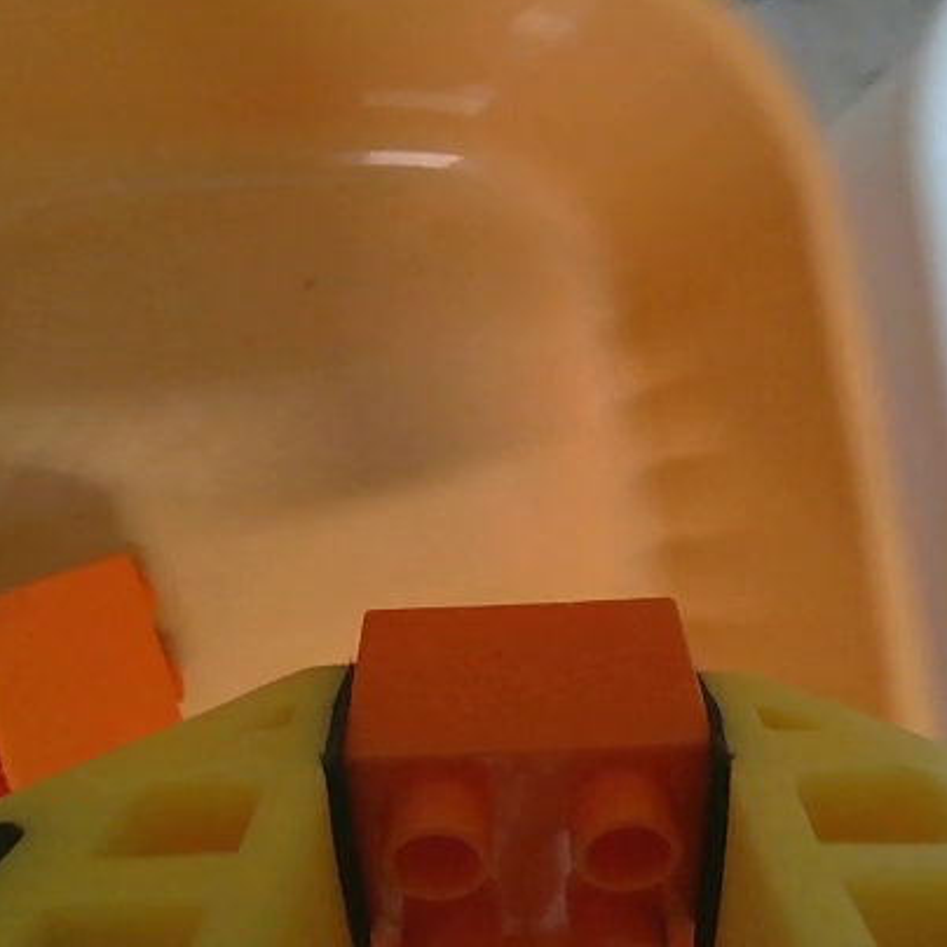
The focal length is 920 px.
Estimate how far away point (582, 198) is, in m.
0.180
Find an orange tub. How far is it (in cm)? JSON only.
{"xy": [786, 315], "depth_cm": 14.7}
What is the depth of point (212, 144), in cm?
16.8
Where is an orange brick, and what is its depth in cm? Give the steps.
Position in the image: (526, 685)
Opposite edges: (341, 772), (709, 772)
Size in pixels = 709 − 341 = 368 px
Real size ≈ 3.0 cm
Depth = focal length × real size ÷ size in pixels = 920 × 3.0 ÷ 368 = 7.5 cm
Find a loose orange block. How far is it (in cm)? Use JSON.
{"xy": [22, 685], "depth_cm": 13.1}
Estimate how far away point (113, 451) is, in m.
0.162
